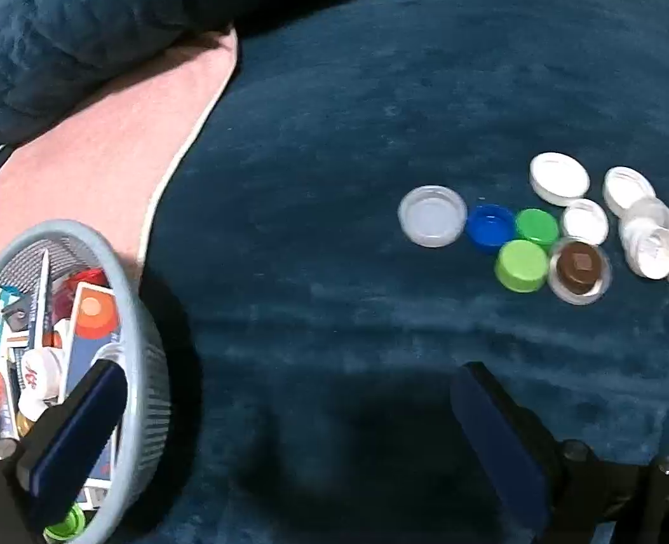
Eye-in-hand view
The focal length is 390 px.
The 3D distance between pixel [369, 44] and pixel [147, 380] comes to 0.362 m.
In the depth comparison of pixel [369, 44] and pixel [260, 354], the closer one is pixel [260, 354].
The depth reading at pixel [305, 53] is 0.369 m.
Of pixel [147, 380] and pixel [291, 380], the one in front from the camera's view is pixel [147, 380].
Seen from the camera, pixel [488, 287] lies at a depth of 0.220 m.
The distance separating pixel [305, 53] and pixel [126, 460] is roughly 0.398 m.
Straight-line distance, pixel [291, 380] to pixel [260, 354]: 0.028 m.
